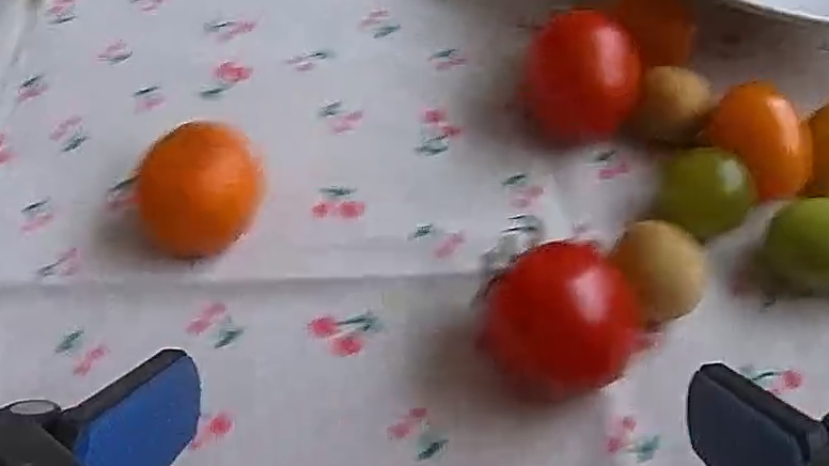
Can you confirm whether the red tomato seen at (556, 320) is narrower than 5 cm?
[A] Yes
[B] No

A

Should the red tomato seen at (556, 320) be slid right or left to be centred horizontally, assuming the camera doesn't move?
[A] right
[B] left

B

